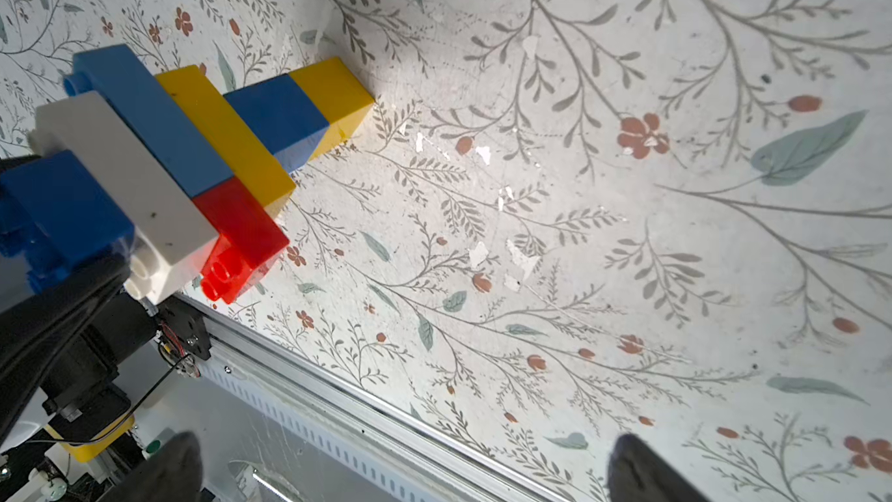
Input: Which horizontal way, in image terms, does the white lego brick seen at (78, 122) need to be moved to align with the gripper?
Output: right
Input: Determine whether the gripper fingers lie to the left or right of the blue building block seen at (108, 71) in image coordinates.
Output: right
